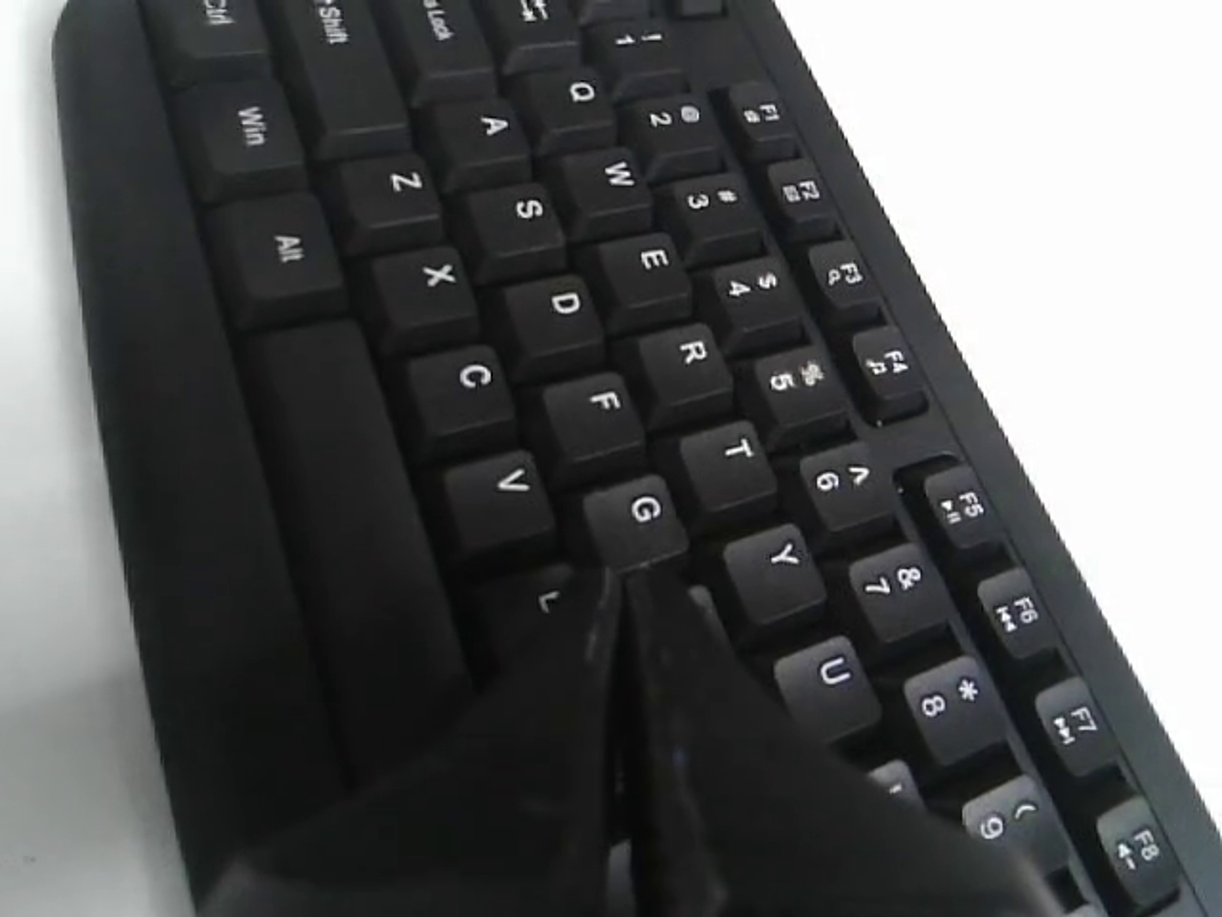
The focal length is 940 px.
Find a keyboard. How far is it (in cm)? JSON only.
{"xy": [482, 300], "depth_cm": 15.6}
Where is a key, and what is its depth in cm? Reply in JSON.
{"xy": [277, 266], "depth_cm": 14.7}
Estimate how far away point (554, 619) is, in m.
0.099
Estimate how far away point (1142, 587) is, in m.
0.201
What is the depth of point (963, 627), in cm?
15.4
